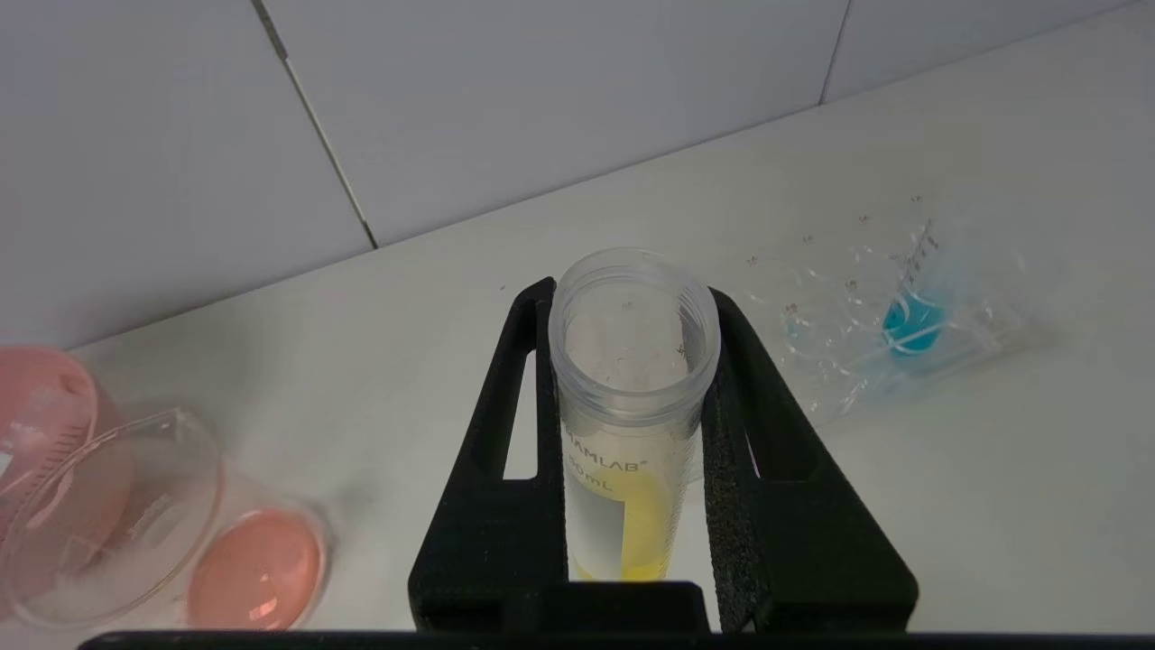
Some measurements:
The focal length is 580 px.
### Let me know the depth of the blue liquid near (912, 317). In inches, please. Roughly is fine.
12

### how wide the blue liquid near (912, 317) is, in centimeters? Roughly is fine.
3

